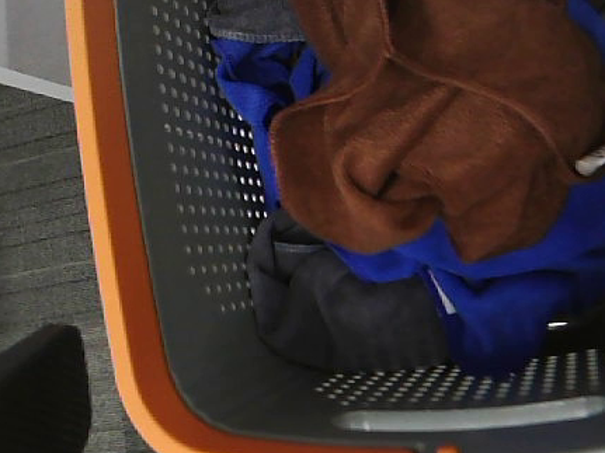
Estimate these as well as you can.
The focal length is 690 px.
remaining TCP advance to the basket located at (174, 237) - 8.2 in
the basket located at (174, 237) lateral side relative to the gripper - left
